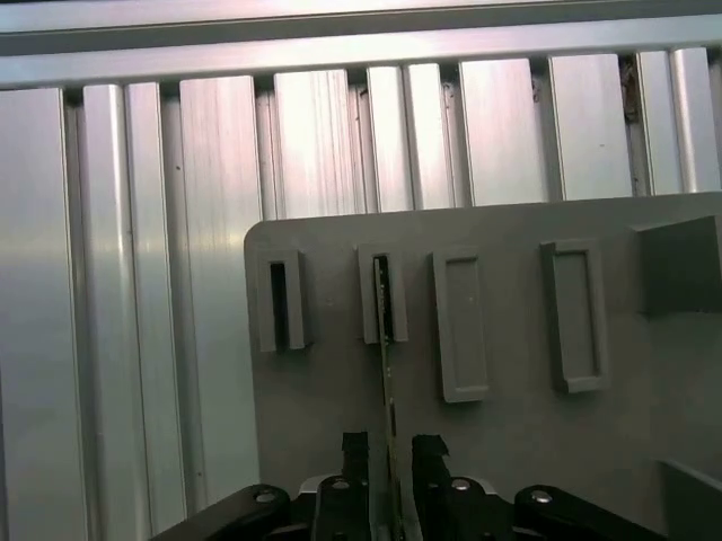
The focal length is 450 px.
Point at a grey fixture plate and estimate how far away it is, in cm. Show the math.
Pixel: (643, 402)
Opposite edges: (482, 207), (497, 488)
Span in pixels = √((497 − 482)² + (488 − 207)²) = 281 px
True span ≈ 11.3 cm
Distance from the camera = focal length × true span / span in pixels = 450 × 11.3 / 281 = 18.1 cm
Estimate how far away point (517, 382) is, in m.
0.179
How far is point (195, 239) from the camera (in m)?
0.185
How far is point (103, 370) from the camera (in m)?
0.181
